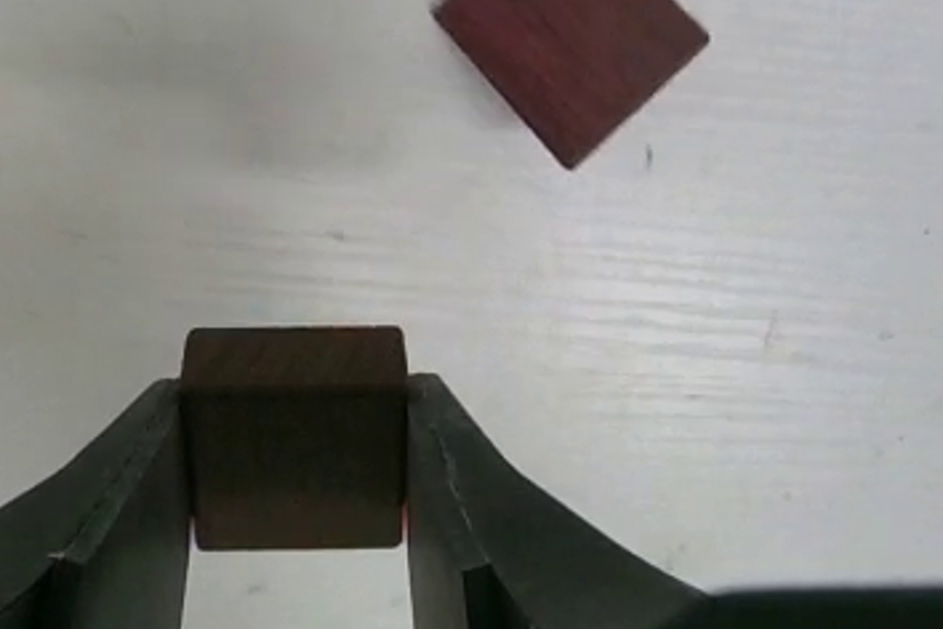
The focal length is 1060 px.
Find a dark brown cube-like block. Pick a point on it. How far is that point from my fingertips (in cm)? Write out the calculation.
Where the fingertips would meet: pixel (301, 400), depth ≈ 14.9 cm
Dark brown cube-like block: pixel (294, 414), depth ≈ 13.8 cm
Ahead = object depth − fingertip depth = 13.8 − 14.9 = -1.1 cm
Right of the fingertips ≈ -0.1 cm
Down from the fingertips ≈ 0.0 cm
Straight-line distance = √(ahead² + right² + down²) = √((-1.1)² + (-0.1)² + 0.0²) = 1.1 cm
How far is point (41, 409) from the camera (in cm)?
21.8
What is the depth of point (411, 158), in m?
0.19
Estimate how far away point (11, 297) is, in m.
0.21
